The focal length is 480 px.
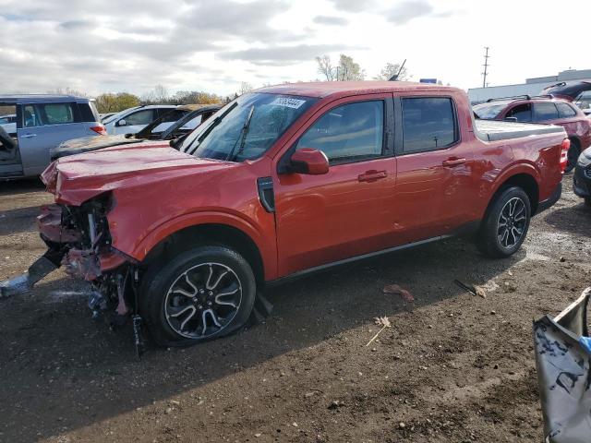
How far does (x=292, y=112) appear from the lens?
3881 millimetres

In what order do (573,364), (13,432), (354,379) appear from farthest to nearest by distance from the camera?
(354,379), (13,432), (573,364)

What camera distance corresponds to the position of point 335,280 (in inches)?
191

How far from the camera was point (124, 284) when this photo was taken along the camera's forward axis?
335cm

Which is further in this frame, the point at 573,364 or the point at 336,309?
the point at 336,309

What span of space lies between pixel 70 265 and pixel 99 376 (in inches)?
34.9

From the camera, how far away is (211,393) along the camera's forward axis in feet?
10.1

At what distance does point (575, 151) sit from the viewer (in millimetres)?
11016

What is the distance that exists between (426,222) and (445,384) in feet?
5.78

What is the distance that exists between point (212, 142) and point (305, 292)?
5.34 ft

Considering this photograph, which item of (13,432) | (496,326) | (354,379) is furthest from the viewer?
(496,326)

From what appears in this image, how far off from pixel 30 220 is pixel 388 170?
5803 mm

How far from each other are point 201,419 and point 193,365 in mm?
571

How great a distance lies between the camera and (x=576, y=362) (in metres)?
1.94

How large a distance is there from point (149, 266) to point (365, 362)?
1677mm

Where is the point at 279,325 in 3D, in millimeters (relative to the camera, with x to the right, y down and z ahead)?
(-132, 850, 3939)

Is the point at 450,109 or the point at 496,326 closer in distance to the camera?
the point at 496,326

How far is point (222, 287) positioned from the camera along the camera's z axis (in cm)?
363

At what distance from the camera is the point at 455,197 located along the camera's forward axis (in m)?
4.65

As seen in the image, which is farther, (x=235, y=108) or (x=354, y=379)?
(x=235, y=108)

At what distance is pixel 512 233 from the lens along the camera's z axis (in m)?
5.38

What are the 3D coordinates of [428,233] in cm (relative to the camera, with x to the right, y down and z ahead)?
(129, 11, 466)

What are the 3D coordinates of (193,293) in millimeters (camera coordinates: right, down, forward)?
(-740, 519, 3490)
